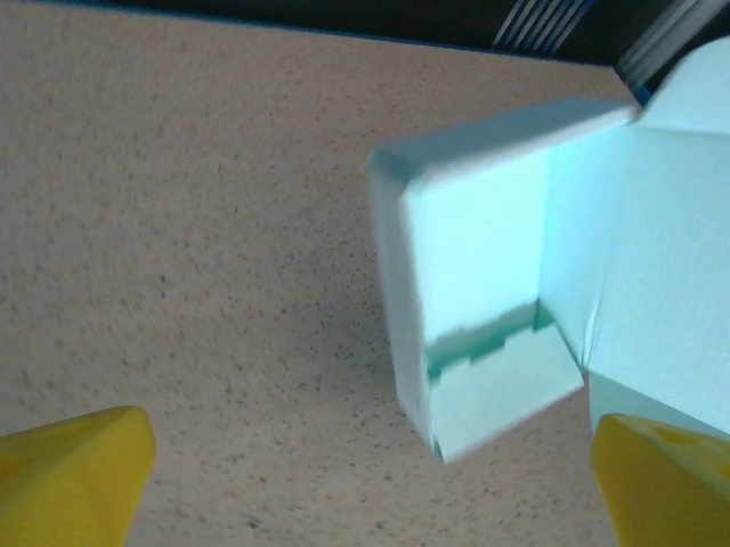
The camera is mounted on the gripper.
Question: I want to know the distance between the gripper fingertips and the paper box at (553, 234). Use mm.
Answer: ~157 millimeters

